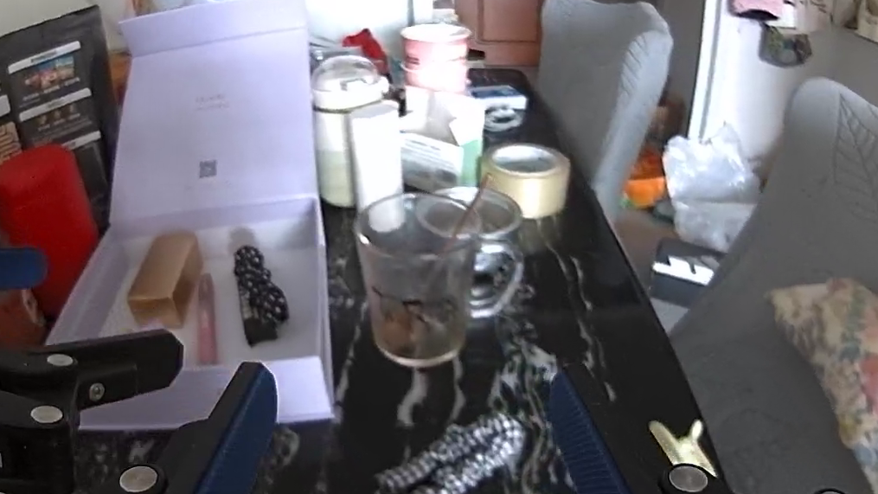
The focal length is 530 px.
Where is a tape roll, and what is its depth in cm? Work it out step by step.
Position in the image: (533, 176)
Endpoints: (480, 173), (567, 187)
Apparent span = √((567 − 480)² + (187 − 173)²) = 88 px
Real span ≈ 9.8 cm
Distance = focal length × real span ÷ apparent span = 530 × 9.8 ÷ 88 = 59.0 cm
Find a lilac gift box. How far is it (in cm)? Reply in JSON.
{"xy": [215, 141], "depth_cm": 52.3}
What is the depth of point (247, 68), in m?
0.560
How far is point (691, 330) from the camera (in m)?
0.562
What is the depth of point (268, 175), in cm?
51.3
